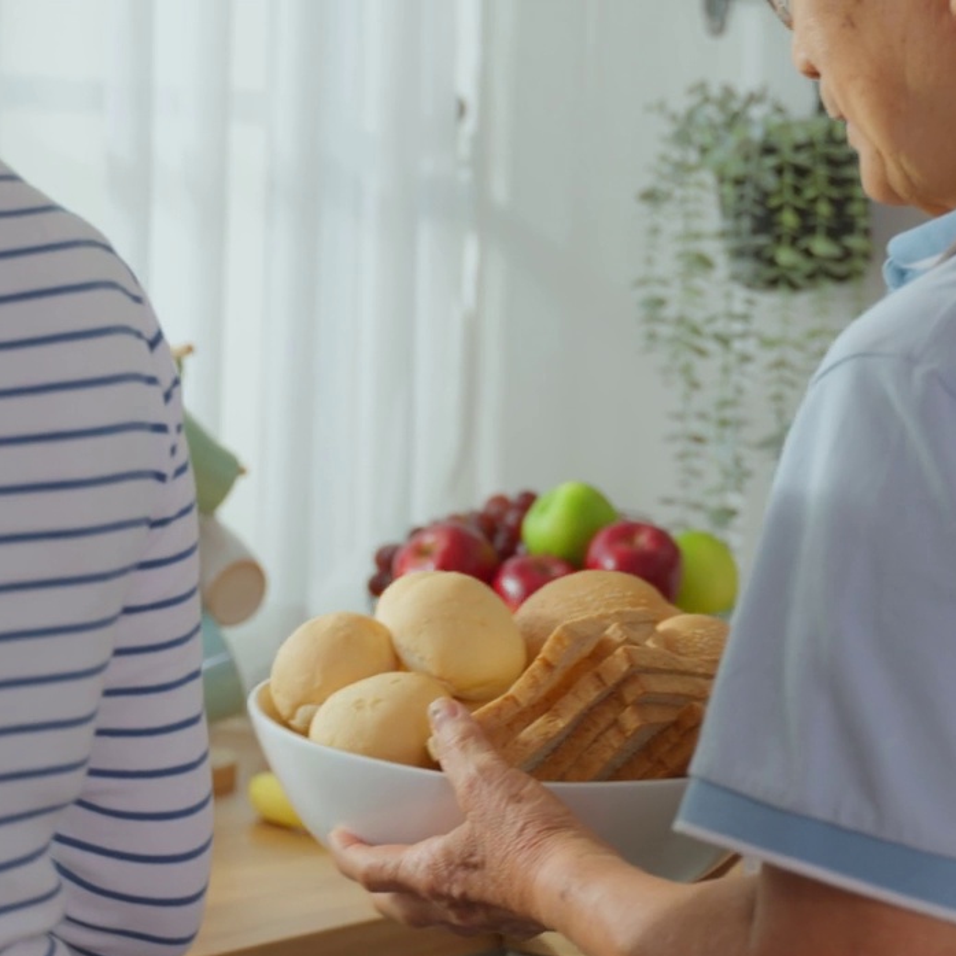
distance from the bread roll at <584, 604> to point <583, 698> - 0.6 ft
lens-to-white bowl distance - 5.0 ft
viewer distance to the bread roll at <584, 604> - 5.7 ft
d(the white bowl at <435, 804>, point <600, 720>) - 0.4 ft
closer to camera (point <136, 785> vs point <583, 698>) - point <136, 785>
